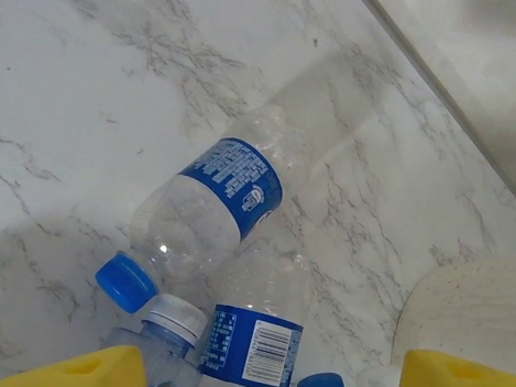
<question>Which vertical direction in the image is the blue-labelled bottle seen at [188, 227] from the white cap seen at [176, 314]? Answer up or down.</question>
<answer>up</answer>
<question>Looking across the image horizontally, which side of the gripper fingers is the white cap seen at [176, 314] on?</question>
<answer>left</answer>
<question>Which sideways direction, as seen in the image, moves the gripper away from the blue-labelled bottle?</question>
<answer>right</answer>
